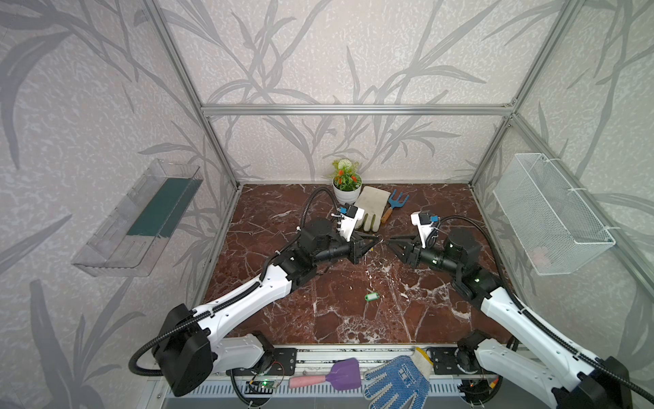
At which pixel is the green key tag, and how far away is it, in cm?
(370, 297), 88.0 cm
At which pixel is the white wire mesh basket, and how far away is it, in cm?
(550, 237), 79.5 cm
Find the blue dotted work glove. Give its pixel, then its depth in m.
(409, 375), 0.724 m
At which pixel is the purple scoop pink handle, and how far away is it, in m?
(345, 374), 0.726 m
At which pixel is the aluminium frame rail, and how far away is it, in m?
(206, 108), 0.959 m
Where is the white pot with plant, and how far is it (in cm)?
(347, 181), 102.8 cm
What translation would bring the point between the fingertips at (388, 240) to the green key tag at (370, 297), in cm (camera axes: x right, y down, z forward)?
-3.5, 22.0, 15.9
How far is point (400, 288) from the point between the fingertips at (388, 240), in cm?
28.0
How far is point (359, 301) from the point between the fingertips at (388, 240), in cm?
28.8
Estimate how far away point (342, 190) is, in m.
1.04
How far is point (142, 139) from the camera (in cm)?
71.8
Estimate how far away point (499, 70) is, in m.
0.88
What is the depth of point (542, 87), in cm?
86.2
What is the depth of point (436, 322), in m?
0.83
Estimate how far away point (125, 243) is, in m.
0.65
